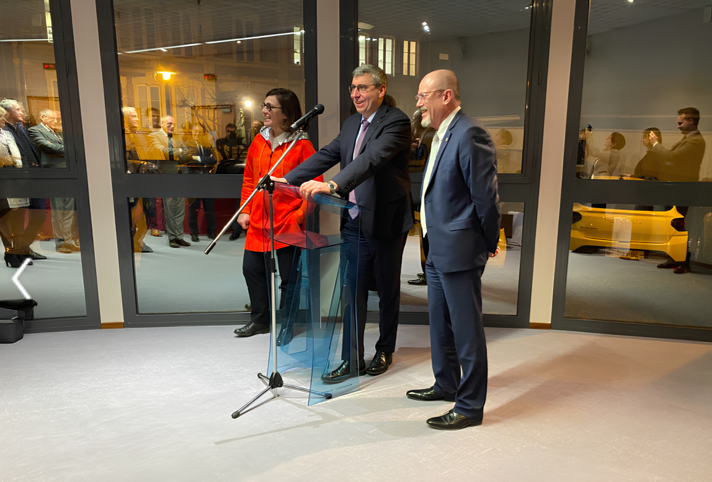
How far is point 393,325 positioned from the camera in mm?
2871

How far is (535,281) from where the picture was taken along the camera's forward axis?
3586 millimetres

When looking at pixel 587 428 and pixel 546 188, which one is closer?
pixel 587 428

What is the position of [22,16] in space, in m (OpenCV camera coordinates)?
(-2.25, -1.51, 3.19)

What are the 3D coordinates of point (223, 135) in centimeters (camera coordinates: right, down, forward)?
(-99, -79, 354)

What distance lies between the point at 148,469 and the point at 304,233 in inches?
50.5

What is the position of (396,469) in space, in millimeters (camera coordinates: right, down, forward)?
(166, 929, 1925)

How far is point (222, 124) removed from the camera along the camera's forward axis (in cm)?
353

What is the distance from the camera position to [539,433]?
2201 mm

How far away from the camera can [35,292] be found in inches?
148

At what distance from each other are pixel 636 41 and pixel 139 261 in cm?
396

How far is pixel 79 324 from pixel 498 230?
122 inches

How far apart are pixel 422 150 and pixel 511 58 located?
0.90 metres

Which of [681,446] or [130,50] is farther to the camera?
[130,50]

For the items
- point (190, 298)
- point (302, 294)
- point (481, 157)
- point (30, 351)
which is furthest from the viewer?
point (190, 298)

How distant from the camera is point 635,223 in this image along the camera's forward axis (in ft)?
11.5

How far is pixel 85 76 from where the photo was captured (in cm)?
325

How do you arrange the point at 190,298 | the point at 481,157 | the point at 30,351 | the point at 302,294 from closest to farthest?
the point at 481,157 → the point at 302,294 → the point at 30,351 → the point at 190,298

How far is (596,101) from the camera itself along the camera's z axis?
3.37 m

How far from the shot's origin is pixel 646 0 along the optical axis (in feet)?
10.5

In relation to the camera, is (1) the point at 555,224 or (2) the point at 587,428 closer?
(2) the point at 587,428

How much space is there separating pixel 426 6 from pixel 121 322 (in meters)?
3.23

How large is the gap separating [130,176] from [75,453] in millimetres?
2017
